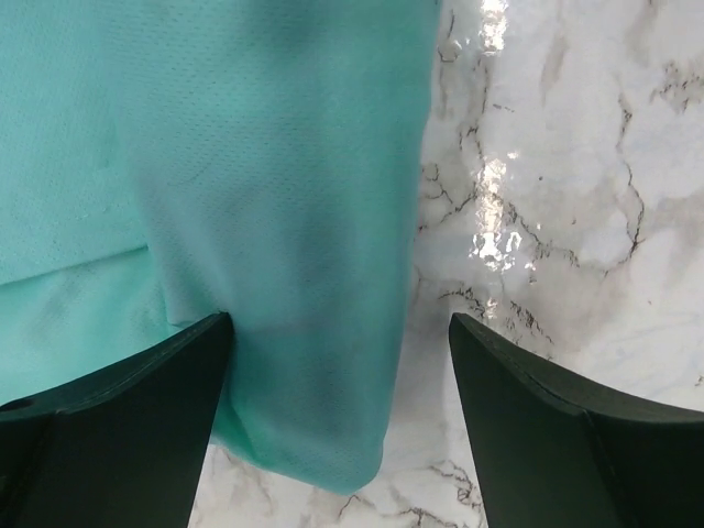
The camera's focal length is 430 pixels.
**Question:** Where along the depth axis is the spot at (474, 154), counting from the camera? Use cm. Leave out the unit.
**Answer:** 14.1

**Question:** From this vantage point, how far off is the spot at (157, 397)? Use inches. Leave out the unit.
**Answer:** 3.8

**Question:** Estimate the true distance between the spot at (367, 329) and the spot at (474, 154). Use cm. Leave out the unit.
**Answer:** 6.7

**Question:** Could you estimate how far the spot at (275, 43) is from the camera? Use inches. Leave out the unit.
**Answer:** 4.0

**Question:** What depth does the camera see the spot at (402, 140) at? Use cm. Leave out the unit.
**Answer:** 12.3

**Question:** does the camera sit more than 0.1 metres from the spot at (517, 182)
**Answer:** Yes.

